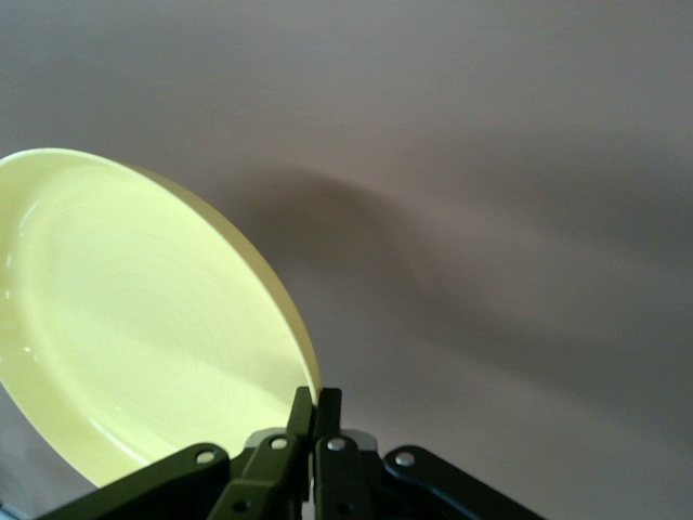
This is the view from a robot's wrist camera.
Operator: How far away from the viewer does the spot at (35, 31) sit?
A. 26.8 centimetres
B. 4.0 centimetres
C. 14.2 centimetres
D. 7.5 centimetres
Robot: A.
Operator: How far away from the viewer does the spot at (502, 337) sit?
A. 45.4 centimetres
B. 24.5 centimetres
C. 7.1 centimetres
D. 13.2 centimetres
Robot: B.
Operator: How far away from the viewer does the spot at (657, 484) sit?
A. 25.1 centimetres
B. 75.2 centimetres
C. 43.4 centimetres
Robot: A.
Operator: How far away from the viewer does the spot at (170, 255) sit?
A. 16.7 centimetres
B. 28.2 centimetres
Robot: A.
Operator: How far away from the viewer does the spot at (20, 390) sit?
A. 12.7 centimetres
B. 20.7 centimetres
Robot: B.
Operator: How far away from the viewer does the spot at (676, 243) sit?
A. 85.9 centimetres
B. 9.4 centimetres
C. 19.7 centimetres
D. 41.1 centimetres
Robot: C.
